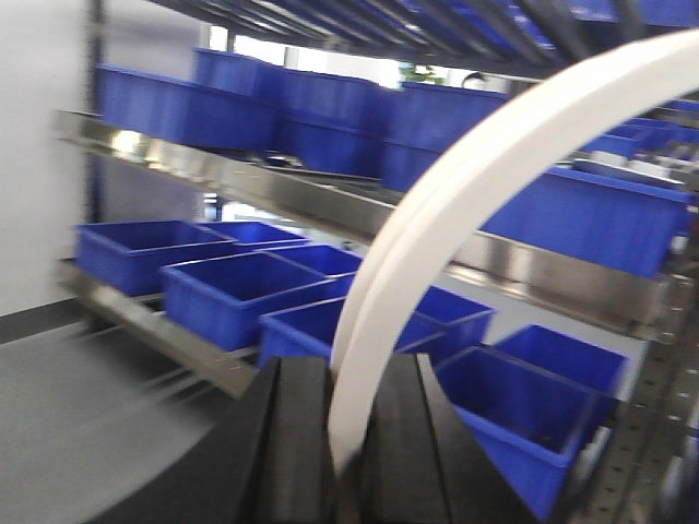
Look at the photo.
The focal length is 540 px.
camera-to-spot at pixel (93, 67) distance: 1.89 metres
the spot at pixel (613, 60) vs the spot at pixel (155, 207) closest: the spot at pixel (613, 60)
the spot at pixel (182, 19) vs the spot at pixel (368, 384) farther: the spot at pixel (182, 19)
